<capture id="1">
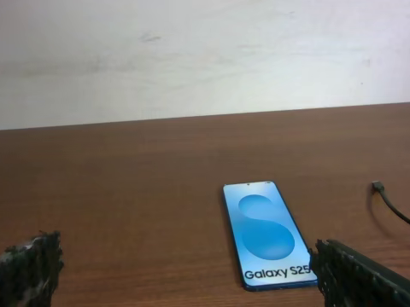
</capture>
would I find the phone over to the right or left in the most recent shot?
right
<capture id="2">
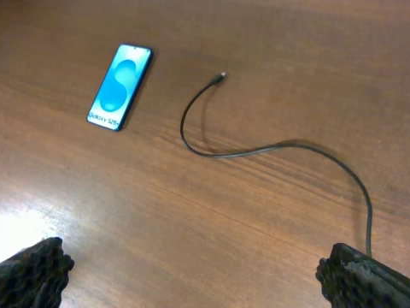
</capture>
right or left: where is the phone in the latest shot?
left
